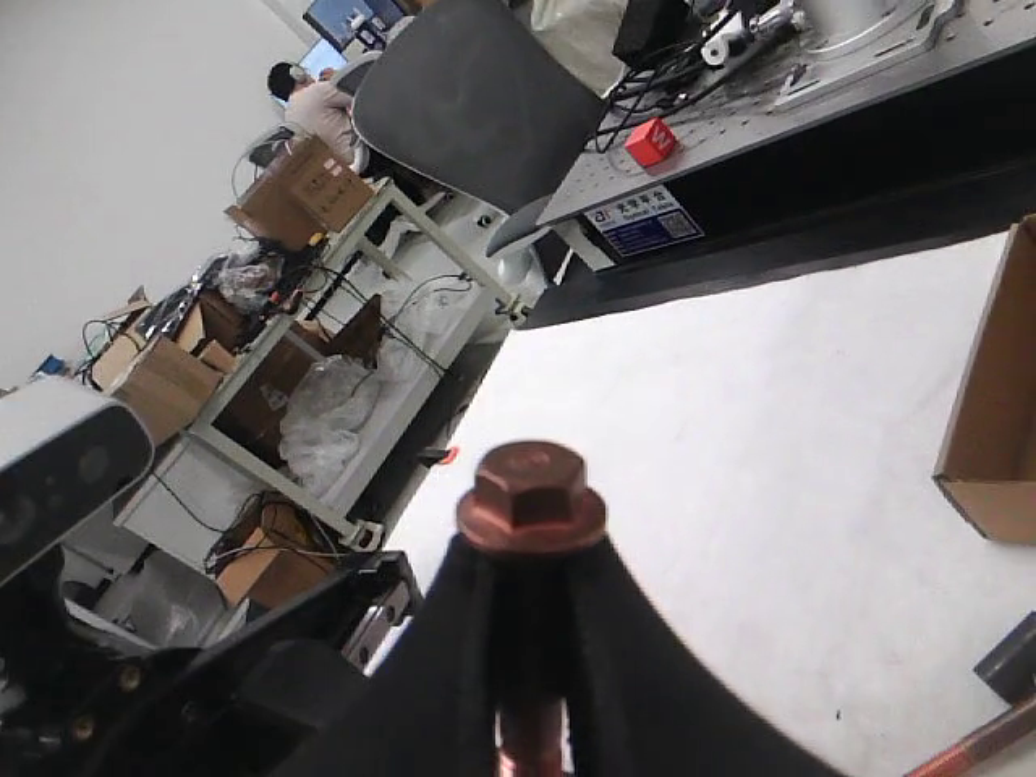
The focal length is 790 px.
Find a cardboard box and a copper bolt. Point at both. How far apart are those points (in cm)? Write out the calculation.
Cardboard box: at (164, 384), depth ≈ 171.0 cm
Copper bolt: at (530, 502), depth ≈ 9.7 cm
Offset in the image plane ≈ 77.5 cm
Depth offset = 171.0 − 9.7 = 161.3 cm
Total distance = √(offset in the image plane² + depth offset²) = √(77.5² + 161.3²) = 179.0 cm
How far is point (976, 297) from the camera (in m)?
0.434
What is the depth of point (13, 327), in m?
2.893
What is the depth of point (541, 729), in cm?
10.7
